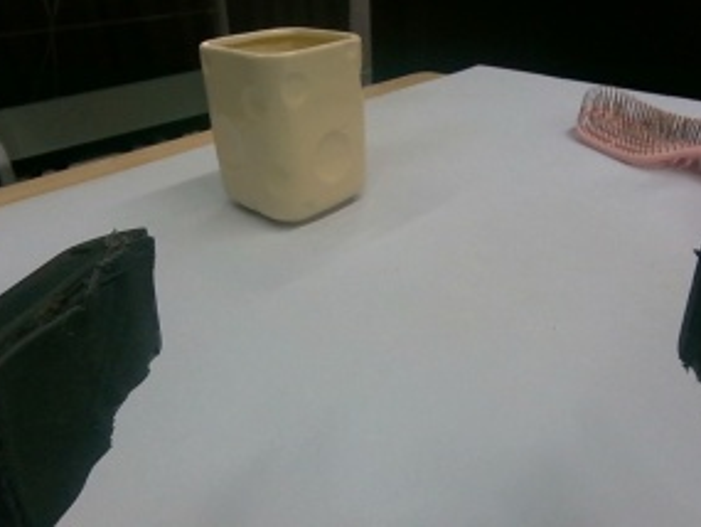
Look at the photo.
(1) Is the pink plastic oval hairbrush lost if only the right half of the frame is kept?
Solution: no
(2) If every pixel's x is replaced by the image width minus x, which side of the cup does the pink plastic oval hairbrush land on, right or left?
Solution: left
